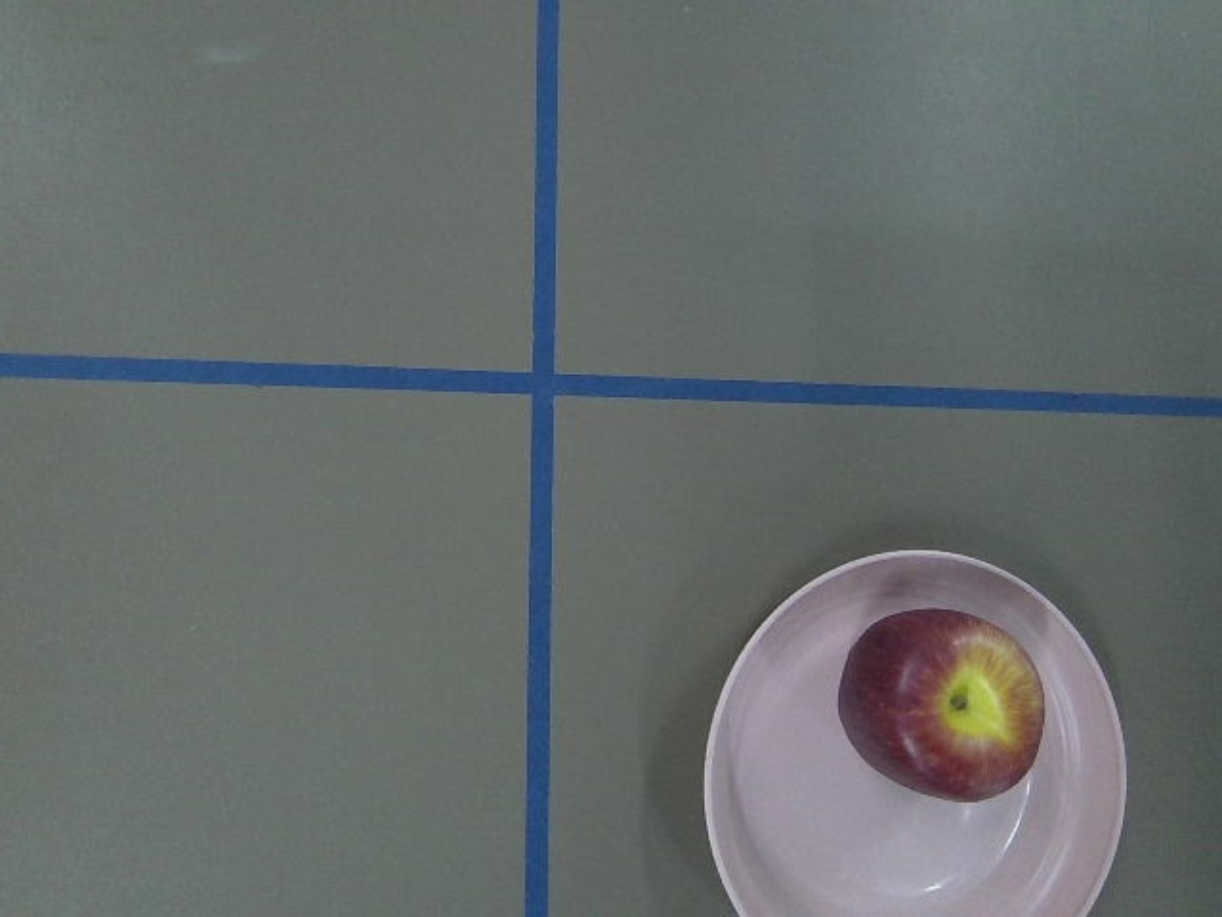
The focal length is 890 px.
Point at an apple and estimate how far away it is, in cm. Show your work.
Position in the image: (940, 698)
Endpoints: (920, 792), (964, 614)
Apparent span = √((964 - 920)² + (792 - 614)²) = 183 px
Actual span ≈ 7.4 cm
Depth = focal length · actual span / apparent span = 890 · 7.4 / 183 = 36.0 cm
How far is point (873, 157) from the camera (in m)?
0.436
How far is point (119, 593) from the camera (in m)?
0.371
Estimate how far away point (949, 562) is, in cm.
40.6
